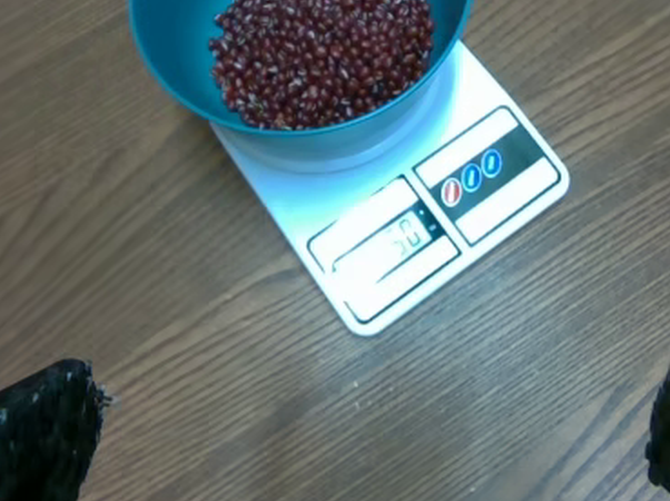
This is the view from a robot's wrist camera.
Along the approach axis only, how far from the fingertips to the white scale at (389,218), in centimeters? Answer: 21.8 centimeters.
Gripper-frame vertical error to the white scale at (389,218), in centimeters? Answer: Down 8.9 centimeters.
